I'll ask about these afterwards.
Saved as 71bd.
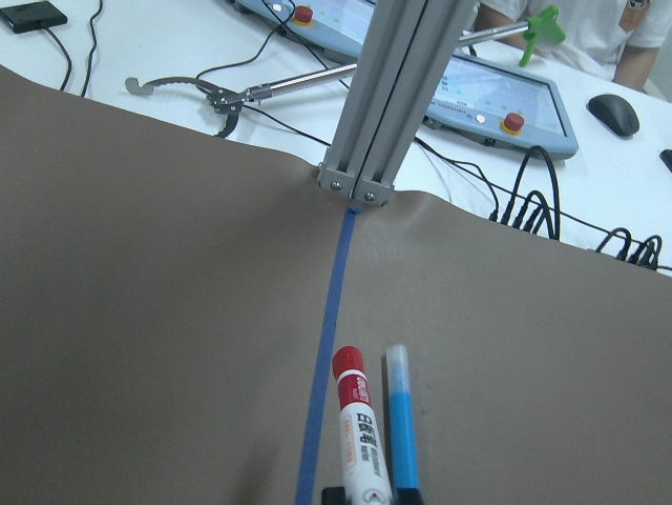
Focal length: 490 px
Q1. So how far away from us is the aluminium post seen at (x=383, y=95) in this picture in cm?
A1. The depth is 37.2 cm.

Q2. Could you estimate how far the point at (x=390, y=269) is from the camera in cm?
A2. Its depth is about 41.1 cm.

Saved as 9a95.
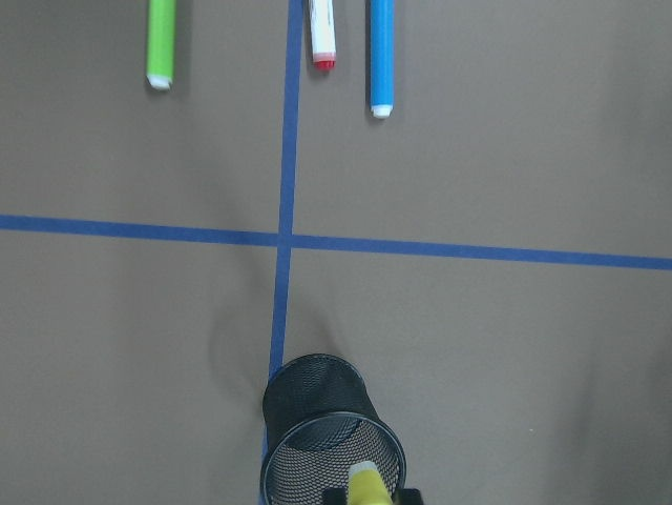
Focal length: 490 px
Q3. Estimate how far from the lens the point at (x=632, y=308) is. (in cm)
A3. Roughly 41.9 cm from the viewpoint.

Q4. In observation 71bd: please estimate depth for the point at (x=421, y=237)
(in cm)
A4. About 44.6 cm.

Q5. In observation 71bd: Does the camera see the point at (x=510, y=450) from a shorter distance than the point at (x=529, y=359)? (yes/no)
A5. yes

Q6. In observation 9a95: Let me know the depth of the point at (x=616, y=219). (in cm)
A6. It's about 39.9 cm away.

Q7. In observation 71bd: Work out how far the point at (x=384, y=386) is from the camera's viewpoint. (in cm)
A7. I'd estimate 34.1 cm.

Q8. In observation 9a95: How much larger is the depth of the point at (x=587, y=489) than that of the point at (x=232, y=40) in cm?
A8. My estimate is 12.2 cm.

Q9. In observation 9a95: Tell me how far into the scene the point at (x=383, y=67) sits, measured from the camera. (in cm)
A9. About 33.3 cm.

